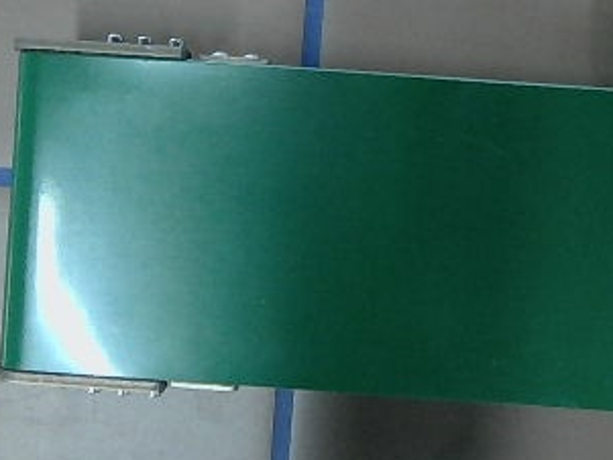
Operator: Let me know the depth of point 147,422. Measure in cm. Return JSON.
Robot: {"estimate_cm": 51.8}
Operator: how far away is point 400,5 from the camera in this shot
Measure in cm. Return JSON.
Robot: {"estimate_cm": 49.8}
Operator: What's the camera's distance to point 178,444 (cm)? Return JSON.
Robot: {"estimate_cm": 51.9}
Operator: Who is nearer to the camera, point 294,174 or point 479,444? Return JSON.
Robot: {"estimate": "point 294,174"}
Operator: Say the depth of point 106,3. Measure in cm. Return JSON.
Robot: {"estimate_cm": 49.9}
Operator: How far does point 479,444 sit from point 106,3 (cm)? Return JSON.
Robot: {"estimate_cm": 31.1}
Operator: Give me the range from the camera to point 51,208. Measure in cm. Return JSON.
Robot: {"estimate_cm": 43.7}
